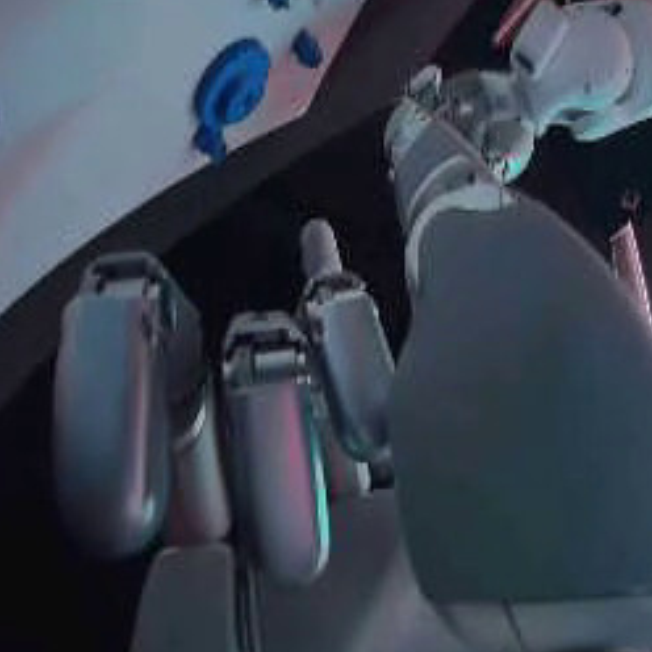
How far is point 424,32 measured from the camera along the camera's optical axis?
481mm

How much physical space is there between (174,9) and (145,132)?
7.4 cm

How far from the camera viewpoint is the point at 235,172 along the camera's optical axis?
0.376 m

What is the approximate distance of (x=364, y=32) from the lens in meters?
0.337

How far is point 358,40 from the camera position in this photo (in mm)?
346

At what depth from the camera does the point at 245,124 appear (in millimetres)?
306

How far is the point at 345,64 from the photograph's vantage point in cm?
37.6

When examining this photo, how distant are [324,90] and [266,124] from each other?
10.0cm

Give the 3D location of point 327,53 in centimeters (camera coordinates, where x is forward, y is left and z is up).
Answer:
(31.5, 0.9, 21.5)

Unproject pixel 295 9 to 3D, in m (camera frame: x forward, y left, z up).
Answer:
(0.223, 0.033, 0.183)

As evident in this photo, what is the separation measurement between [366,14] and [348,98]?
17.7cm

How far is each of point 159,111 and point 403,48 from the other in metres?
0.430

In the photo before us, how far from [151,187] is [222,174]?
0.107 m

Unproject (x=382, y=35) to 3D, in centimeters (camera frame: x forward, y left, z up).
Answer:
(37.7, -5.6, 28.8)

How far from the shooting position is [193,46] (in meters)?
0.180

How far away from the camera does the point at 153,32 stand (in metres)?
0.150

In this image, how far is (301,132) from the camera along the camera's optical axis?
442 mm
